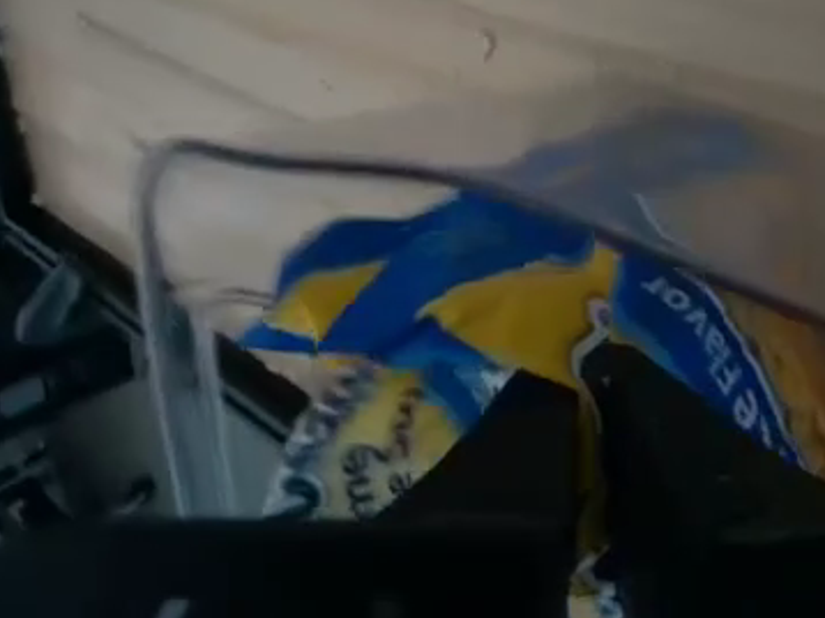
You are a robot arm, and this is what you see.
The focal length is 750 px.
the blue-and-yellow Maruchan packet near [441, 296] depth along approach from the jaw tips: 0.7 cm
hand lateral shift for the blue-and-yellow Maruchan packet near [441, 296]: 2.3 cm to the left
